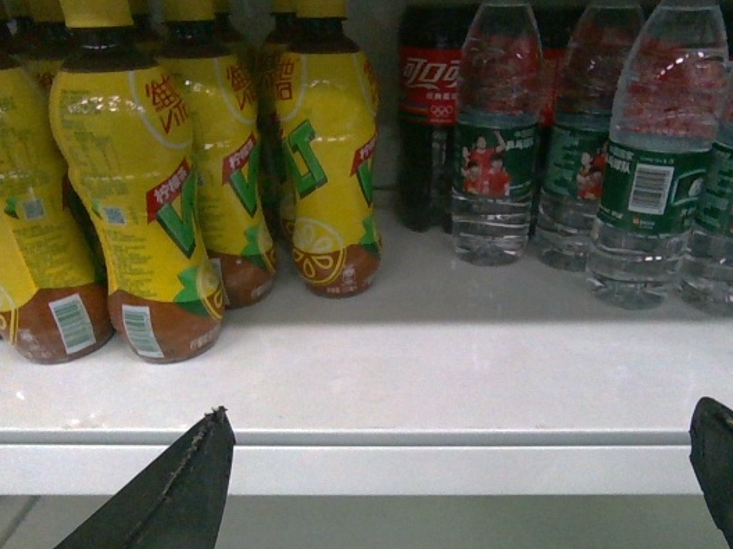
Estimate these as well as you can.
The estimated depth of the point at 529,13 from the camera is 15.8 inches.
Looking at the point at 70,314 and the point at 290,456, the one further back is the point at 70,314.
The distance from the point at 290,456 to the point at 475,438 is 3.9 inches.
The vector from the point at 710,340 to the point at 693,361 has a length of 1.3 inches.
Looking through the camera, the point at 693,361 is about 13.4 inches away.
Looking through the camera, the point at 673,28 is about 13.0 inches away.
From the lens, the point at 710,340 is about 14.2 inches away.
